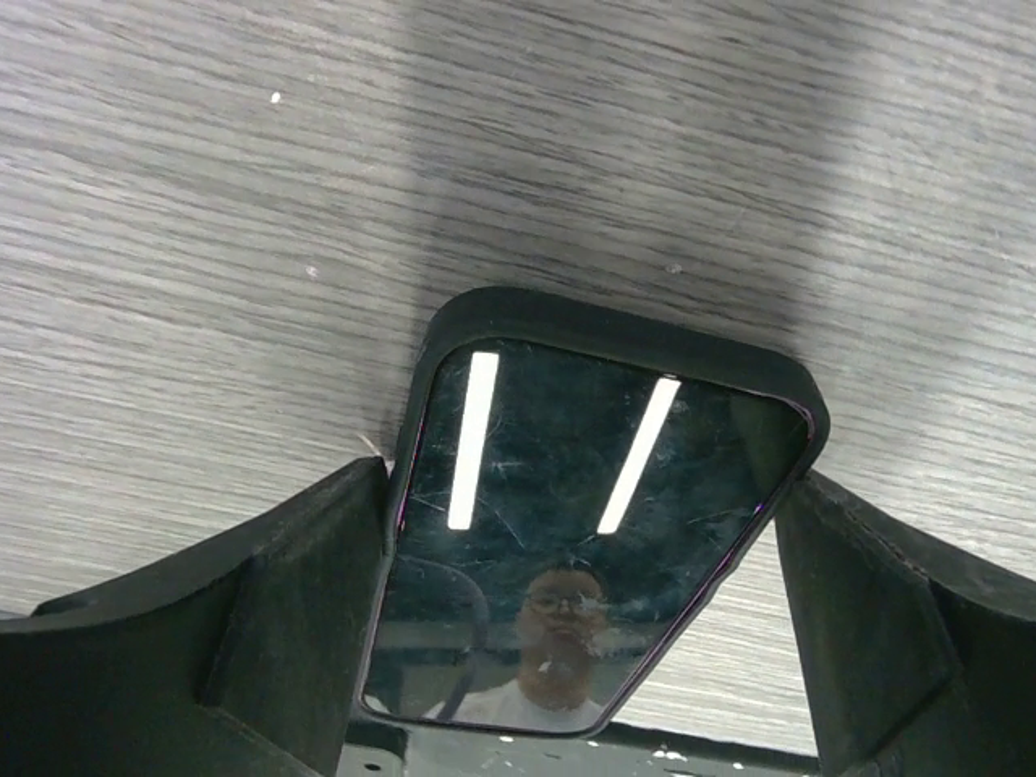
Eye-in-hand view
Input: The phone width?
Output: 7.0 cm
Input: How far off is the phone from whoever took this picture?
Output: 12.3 cm
